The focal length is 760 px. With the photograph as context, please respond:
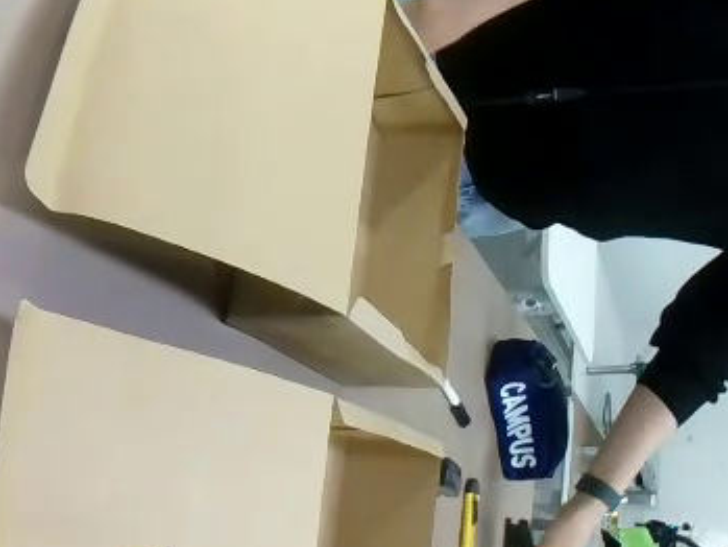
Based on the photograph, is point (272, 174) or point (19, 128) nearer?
point (19, 128)

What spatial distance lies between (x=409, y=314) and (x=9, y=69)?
0.376 m

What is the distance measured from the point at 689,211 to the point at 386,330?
0.478m

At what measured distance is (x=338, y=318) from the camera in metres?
0.430

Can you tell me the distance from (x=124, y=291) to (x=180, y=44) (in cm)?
13.3

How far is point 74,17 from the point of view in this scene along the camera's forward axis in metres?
0.333

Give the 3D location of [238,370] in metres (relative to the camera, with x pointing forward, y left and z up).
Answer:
(0.356, 0.060, -0.046)

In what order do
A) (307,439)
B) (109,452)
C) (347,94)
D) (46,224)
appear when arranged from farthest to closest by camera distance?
(347,94) > (307,439) > (46,224) > (109,452)

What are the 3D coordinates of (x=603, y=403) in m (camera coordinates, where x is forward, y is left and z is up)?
(2.445, -0.813, -0.431)

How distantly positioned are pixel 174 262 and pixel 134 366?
0.422 feet

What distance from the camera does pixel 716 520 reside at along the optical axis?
337.3cm

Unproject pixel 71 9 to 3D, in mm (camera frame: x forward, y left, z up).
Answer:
(355, 149, 138)

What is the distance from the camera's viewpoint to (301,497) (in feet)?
1.259

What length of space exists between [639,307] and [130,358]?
12.036 ft

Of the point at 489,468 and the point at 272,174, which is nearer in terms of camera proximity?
the point at 272,174

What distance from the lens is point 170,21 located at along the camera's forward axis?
0.382 metres

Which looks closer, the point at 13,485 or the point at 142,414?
the point at 13,485

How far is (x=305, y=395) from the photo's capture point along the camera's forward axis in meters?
0.394

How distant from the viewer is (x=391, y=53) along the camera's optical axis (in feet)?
1.866

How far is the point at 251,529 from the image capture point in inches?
13.78

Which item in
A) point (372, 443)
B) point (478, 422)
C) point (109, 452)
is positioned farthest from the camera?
point (478, 422)

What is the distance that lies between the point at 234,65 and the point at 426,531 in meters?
0.367

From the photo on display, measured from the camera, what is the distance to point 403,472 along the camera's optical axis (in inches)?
22.42
